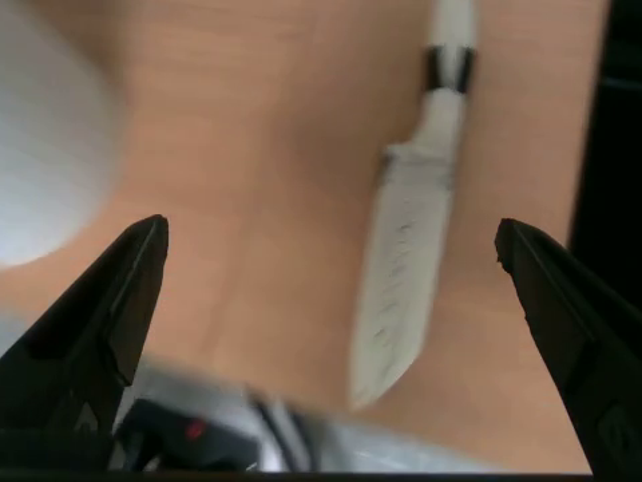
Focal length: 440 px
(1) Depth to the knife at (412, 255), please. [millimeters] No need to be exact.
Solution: Roughly 274 millimetres
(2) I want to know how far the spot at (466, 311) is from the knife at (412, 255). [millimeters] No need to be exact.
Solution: Roughly 48 millimetres
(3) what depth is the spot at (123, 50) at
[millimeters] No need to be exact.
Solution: Roughly 337 millimetres
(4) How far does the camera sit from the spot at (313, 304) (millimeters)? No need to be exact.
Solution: Roughly 282 millimetres
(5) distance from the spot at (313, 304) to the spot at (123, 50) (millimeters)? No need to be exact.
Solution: Roughly 250 millimetres
